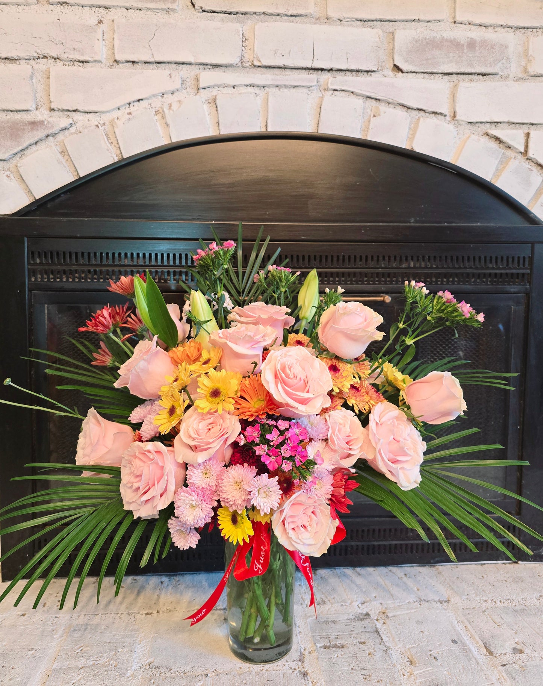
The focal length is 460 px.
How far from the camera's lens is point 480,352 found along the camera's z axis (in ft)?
3.39

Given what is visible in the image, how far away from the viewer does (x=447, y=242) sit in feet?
3.28

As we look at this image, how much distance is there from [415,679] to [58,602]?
2.12 feet

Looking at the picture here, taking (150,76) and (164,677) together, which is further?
(150,76)

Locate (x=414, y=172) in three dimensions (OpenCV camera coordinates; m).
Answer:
(0.31, -0.37, 1.01)

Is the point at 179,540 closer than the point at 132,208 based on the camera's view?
Yes

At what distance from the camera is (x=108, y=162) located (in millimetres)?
976

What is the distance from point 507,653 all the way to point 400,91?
1.09 m

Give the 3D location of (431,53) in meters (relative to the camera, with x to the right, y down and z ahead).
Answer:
(0.35, -0.63, 1.00)

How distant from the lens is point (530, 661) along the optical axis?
0.72 metres

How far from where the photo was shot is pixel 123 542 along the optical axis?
99cm

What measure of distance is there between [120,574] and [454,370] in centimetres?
75

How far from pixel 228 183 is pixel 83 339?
0.45 m

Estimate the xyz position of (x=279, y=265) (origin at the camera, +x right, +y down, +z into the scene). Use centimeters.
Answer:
(2, -17, 100)

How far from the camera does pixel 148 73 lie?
0.96 metres

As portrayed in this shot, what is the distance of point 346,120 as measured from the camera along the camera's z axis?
100cm

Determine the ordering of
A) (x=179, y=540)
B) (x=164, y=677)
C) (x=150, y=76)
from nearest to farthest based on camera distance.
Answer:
(x=179, y=540)
(x=164, y=677)
(x=150, y=76)

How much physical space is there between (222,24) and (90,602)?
3.88ft

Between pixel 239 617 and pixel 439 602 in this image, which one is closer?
pixel 239 617

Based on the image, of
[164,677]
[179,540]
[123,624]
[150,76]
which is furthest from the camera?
[150,76]

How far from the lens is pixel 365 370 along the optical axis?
2.16ft

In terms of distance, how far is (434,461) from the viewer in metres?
1.04

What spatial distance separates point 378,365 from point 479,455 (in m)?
0.56
